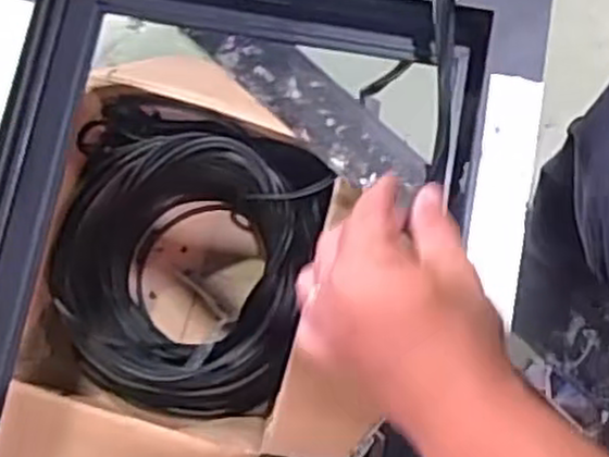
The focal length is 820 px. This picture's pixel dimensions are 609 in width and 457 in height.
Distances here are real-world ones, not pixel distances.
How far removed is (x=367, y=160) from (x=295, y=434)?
640 millimetres

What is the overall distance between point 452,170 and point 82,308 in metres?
0.867

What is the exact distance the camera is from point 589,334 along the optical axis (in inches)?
19.35

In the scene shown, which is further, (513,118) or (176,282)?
(176,282)

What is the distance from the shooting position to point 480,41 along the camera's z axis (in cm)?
52.5

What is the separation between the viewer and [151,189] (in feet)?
4.254

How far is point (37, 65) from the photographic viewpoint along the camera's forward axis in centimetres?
53.8

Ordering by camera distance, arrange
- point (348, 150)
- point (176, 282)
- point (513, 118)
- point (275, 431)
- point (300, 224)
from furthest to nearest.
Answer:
1. point (176, 282)
2. point (300, 224)
3. point (275, 431)
4. point (348, 150)
5. point (513, 118)

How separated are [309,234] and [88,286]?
0.355m

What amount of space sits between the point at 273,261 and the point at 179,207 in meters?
0.244

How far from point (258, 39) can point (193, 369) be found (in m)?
0.783

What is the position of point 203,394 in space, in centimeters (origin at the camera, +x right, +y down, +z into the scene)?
(-13.9, 23.2, 118.4)

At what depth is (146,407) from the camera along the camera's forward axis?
4.110 ft

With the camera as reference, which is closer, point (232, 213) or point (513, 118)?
point (513, 118)

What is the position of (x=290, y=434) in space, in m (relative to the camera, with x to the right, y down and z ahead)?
(-0.016, 0.266, 1.081)

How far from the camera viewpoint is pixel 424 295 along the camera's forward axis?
15.12 inches

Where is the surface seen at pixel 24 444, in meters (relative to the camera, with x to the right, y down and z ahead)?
(-0.363, 0.281, 1.130)

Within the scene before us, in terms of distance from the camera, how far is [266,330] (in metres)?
1.164

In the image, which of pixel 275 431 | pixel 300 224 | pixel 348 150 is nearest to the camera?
pixel 348 150

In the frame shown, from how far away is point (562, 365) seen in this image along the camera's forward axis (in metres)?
0.491

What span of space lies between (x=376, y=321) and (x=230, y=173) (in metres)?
0.863

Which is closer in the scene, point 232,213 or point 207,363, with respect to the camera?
point 207,363

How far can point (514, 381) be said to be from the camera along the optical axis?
0.362 m
